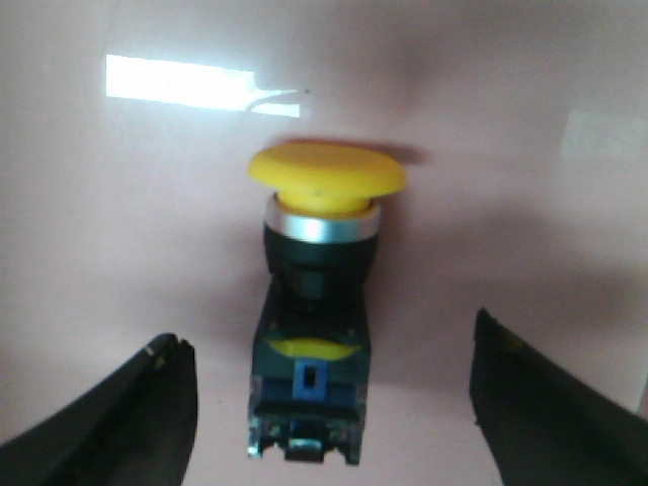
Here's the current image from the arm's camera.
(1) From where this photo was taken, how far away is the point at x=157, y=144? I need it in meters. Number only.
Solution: 0.142
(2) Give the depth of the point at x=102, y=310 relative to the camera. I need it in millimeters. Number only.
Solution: 157
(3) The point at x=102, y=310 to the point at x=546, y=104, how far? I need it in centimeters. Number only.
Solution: 14.4
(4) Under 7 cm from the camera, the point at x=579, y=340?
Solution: No
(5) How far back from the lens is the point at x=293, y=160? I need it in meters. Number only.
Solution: 0.118
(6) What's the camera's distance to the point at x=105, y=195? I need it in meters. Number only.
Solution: 0.147
